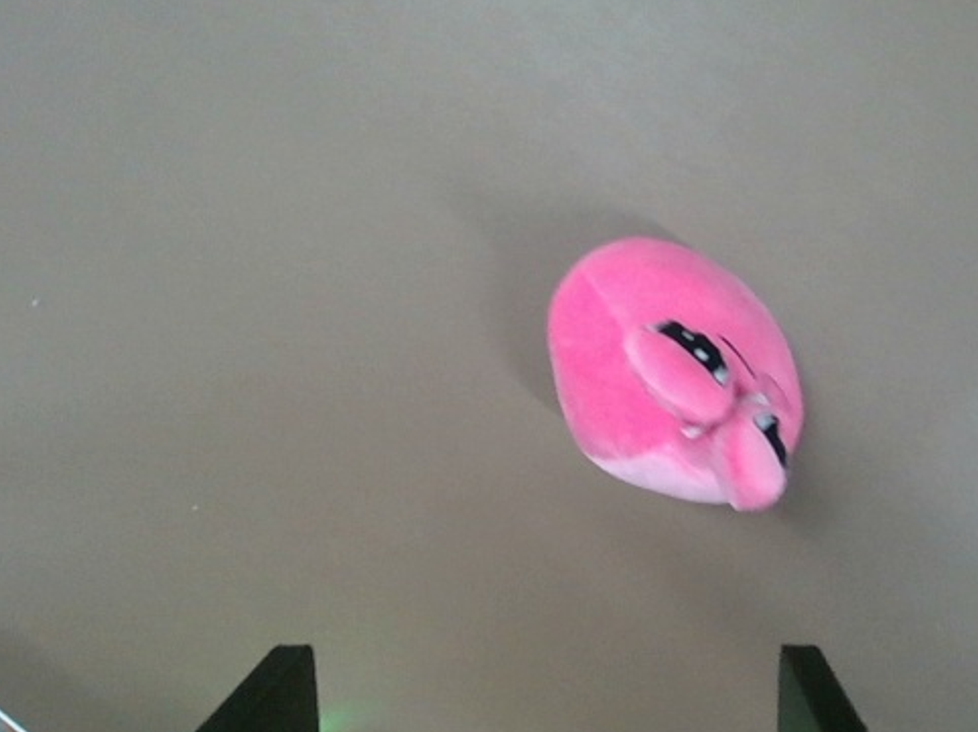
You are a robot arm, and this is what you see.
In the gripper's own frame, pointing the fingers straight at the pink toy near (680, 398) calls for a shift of 5 cm right and 4 cm up.
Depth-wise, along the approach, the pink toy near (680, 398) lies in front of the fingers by 23 cm.
